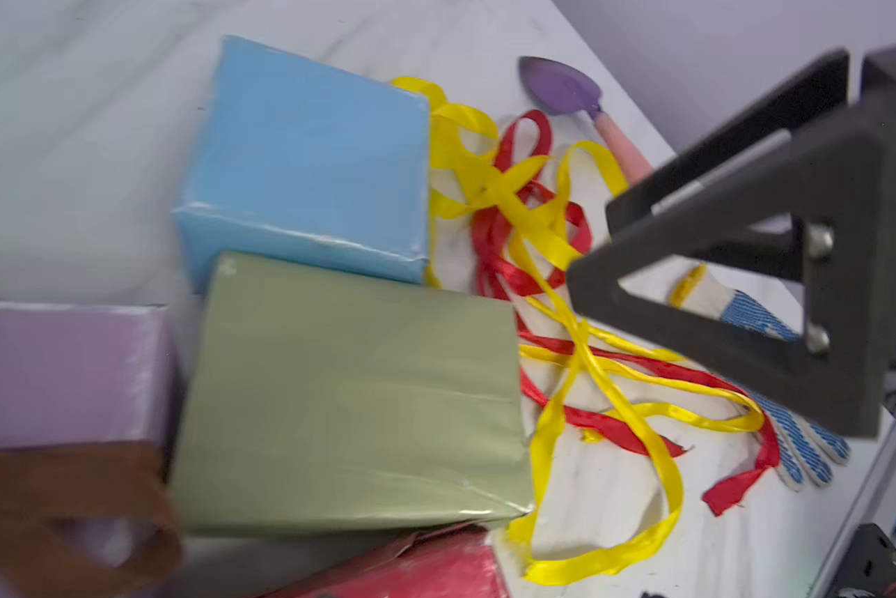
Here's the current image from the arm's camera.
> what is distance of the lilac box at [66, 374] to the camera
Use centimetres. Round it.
19 cm
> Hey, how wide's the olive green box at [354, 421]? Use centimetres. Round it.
17 cm
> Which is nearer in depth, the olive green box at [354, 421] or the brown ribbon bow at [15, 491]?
the brown ribbon bow
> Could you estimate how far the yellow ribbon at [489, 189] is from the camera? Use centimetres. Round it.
40 cm
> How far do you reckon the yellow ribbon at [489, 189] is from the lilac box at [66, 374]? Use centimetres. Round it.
30 cm
